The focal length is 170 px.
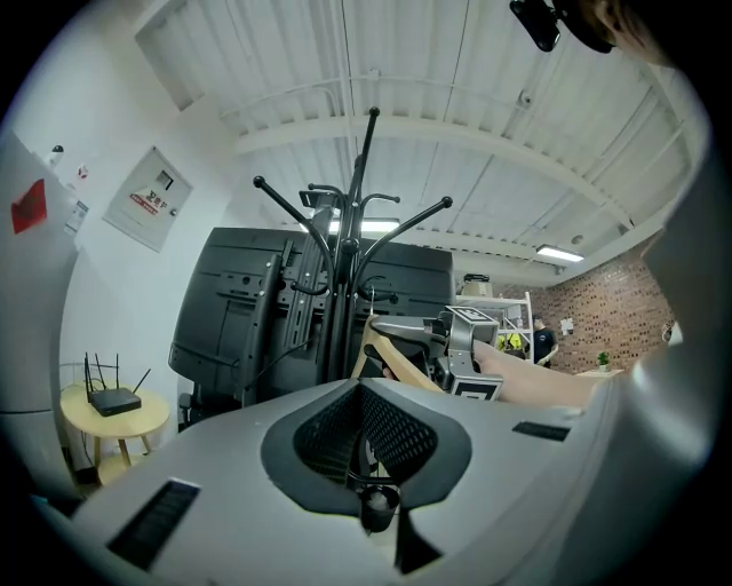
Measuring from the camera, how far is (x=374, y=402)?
0.088m

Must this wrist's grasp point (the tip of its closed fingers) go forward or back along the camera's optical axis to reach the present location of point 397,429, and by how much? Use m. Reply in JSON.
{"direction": "back", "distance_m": 0.040}

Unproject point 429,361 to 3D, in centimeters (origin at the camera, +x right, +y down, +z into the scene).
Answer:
(9.4, 10.3, 22.5)

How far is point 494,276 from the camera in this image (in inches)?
113.76

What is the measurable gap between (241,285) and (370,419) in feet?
1.988

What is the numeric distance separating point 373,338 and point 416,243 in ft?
9.827

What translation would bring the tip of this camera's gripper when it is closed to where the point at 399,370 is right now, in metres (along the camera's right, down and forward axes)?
(0.035, 0.042, 0.078)

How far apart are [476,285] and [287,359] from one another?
2.559m

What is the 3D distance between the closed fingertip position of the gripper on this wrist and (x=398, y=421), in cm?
4.3

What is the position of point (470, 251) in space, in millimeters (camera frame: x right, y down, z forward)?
(2028, -700, 2918)

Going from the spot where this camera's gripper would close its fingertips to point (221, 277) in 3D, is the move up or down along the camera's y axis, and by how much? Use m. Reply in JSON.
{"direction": "up", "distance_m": 0.092}

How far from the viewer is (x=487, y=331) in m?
0.225

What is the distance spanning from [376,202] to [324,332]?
2247mm

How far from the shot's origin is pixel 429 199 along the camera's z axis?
78.41 inches

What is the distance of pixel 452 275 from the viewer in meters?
0.712

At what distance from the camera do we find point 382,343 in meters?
0.231

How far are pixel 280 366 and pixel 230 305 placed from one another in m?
0.324

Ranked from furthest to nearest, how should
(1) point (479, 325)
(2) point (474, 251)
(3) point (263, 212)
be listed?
(2) point (474, 251), (3) point (263, 212), (1) point (479, 325)

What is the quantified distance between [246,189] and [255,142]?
0.629 metres

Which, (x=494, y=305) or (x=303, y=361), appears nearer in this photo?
(x=303, y=361)

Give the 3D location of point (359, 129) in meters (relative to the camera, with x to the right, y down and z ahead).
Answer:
(-0.027, -1.305, 1.128)

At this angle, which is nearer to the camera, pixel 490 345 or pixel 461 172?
pixel 490 345

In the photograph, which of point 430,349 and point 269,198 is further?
point 269,198

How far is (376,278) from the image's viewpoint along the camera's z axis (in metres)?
0.573

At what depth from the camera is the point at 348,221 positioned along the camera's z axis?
0.341m

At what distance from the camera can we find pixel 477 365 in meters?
0.191

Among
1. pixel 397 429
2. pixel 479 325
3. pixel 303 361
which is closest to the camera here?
pixel 397 429
